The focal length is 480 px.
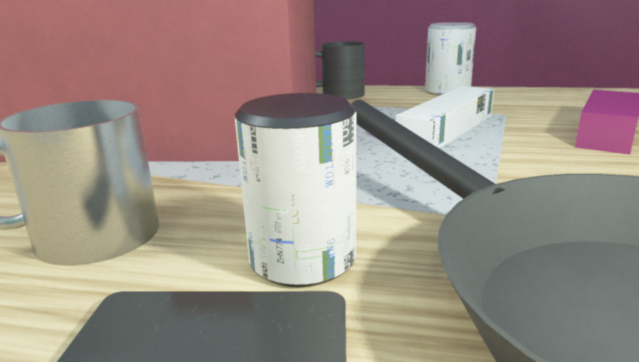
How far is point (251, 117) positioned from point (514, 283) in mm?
188

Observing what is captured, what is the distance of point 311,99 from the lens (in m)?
0.308

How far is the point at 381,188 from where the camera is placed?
447 millimetres

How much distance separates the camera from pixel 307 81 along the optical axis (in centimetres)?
64.7

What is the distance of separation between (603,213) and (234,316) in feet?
0.865

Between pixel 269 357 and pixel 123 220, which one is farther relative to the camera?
pixel 123 220

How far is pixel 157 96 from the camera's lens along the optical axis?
1.665ft

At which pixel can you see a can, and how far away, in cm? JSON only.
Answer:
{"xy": [449, 56], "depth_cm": 76.3}

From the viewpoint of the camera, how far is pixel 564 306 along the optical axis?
0.275 m

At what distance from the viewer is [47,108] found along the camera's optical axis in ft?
1.224

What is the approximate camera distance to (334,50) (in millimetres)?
766

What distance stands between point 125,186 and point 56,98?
0.801 ft

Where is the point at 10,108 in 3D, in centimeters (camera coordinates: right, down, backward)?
(-33.4, -7.8, -52.4)

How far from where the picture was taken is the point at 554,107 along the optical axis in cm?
70.4

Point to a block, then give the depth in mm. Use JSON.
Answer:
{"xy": [609, 121], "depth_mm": 512}

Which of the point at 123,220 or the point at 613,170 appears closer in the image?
the point at 123,220

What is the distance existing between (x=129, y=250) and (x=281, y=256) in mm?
129

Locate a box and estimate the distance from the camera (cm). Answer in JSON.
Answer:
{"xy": [448, 115], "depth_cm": 54.8}

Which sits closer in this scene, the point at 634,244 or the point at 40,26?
the point at 634,244

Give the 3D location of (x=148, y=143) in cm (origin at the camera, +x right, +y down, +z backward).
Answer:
(-18.7, -4.1, -52.9)
